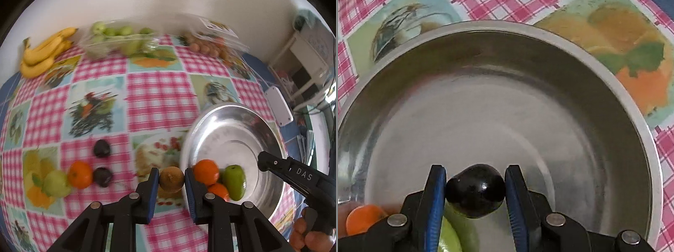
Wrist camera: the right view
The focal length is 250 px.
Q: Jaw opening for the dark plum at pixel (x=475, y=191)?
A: approximately 2.6 cm
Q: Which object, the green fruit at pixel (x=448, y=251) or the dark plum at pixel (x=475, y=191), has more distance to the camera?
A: the green fruit
